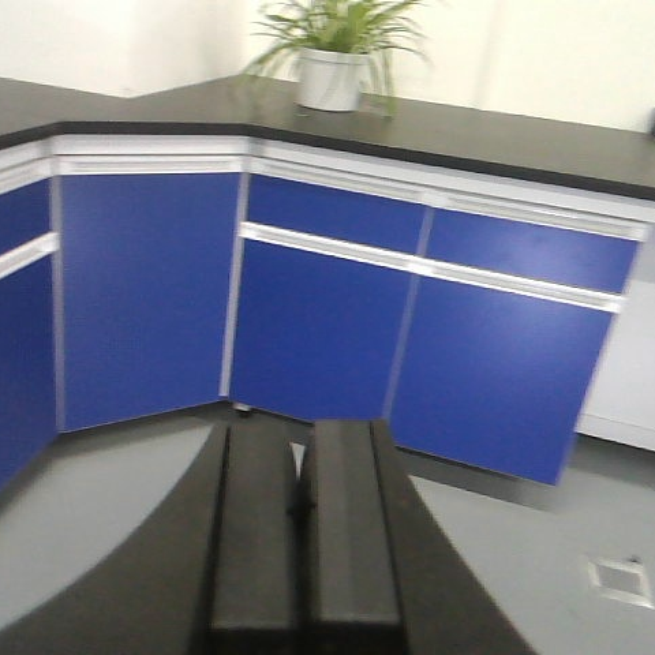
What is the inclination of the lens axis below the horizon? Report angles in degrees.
28
